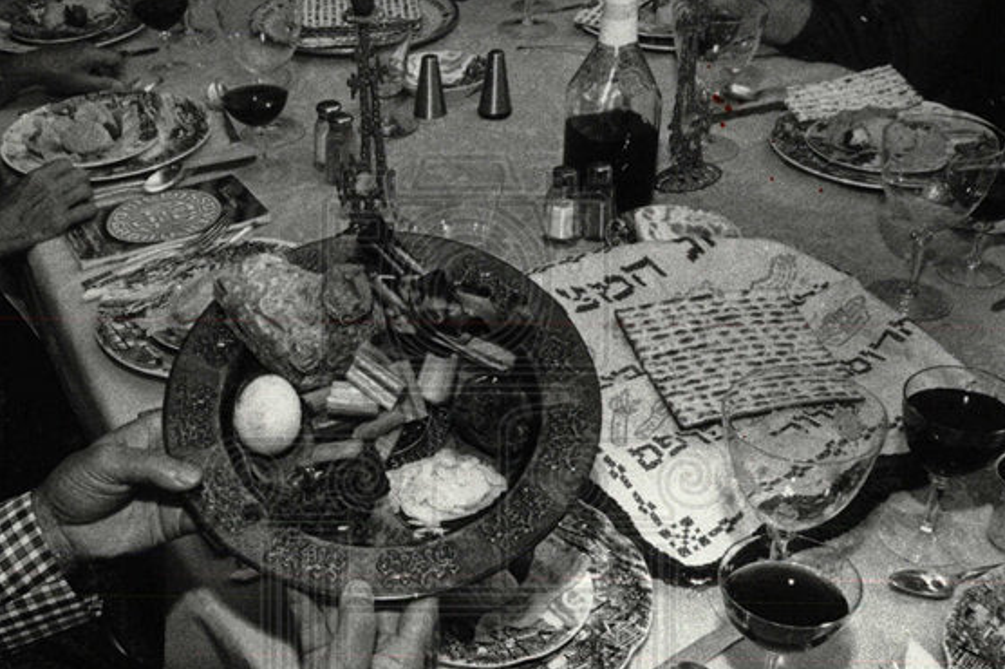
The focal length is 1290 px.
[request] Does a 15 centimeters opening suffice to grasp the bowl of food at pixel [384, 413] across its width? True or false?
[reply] false
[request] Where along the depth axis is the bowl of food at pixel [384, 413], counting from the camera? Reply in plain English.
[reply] From where the picture was taken, the bowl of food at pixel [384, 413] is about 96.0 centimeters away.
